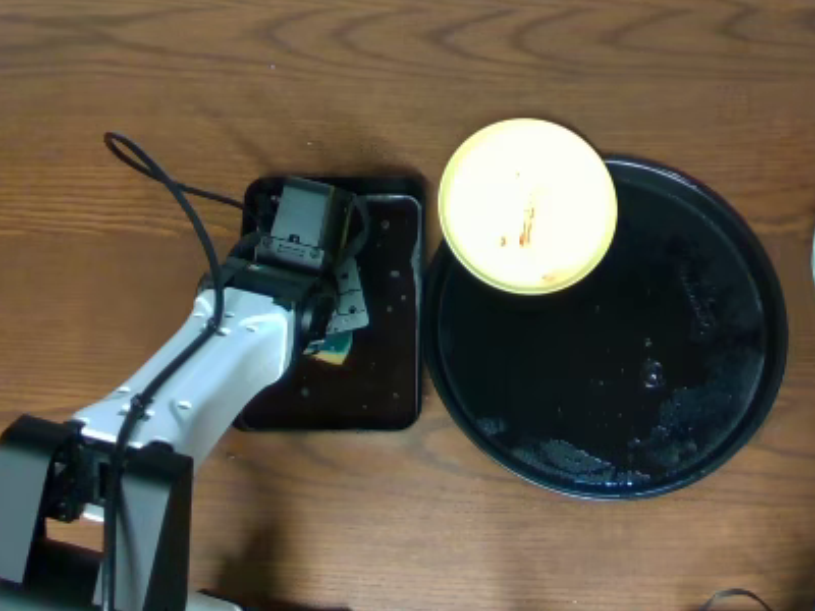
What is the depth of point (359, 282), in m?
0.820
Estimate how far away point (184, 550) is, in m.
0.475
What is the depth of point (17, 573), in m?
0.443
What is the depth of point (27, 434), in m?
0.450
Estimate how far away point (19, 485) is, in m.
0.444
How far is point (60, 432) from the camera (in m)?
0.456
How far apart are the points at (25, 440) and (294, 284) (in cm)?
23.1
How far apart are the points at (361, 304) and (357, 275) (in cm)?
2.5
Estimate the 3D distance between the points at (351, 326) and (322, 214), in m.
0.155
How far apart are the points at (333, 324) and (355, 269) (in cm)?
5.2
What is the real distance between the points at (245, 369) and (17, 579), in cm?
17.6
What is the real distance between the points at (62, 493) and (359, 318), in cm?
36.7
